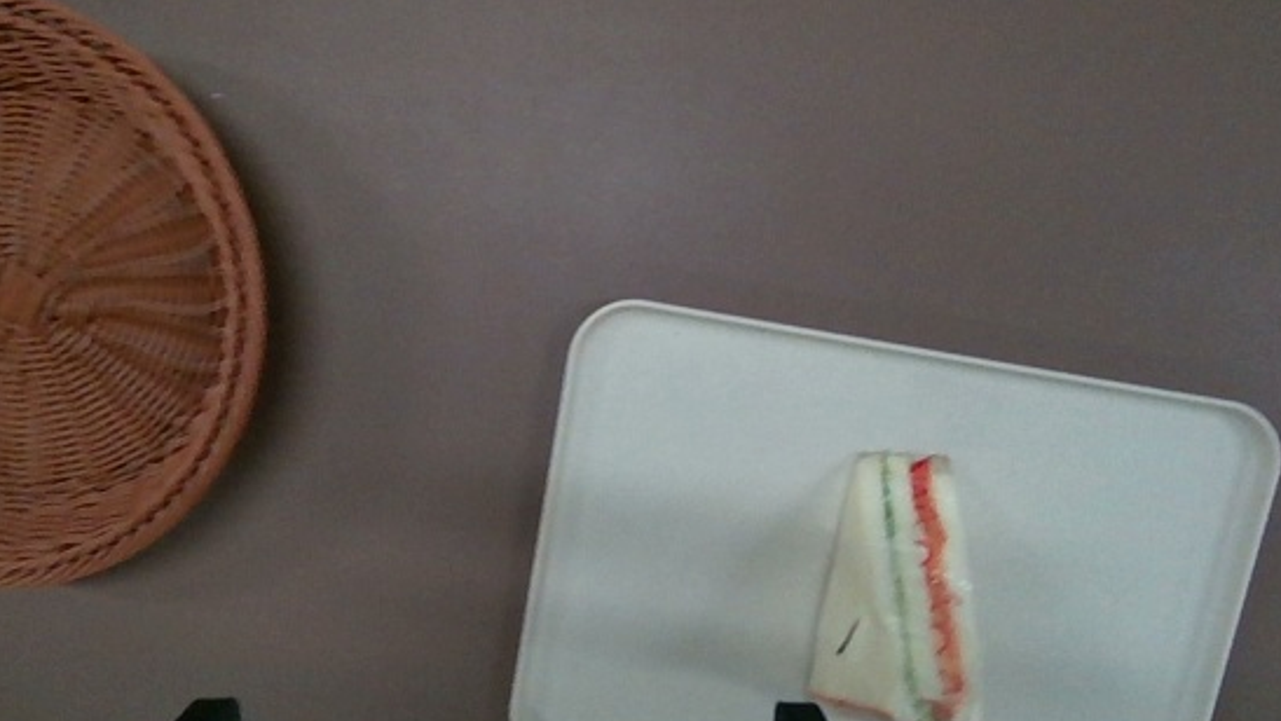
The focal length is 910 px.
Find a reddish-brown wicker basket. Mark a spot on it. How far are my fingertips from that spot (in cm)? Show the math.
Where the fingertips would meet: pixel (515, 712), depth ≈ 16.3 cm
Reddish-brown wicker basket: pixel (15, 282), depth ≈ 48.2 cm
Forward = object depth − fingertip depth = 48.2 − 16.3 = 31.9 cm
Right of the fingertips ≈ -29.1 cm
Down from the fingertips ≈ -12.7 cm
Total distance = √(forward² + right² + down²) = √(31.9² + (-29.1)² + (-12.7)²) = 45.0 cm
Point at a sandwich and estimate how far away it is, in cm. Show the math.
Position in the image: (900, 591)
Opposite edges: (823, 591), (968, 591)
Apparent size = 968 − 823 = 145 px
Physical size ≈ 7.6 cm
Depth = focal length × physical size ÷ apparent size = 910 × 7.6 ÷ 145 = 47.7 cm
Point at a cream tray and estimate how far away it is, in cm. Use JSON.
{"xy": [694, 527], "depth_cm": 50.1}
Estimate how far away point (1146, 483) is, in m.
0.488
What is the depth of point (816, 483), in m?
0.495
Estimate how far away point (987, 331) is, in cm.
48.2
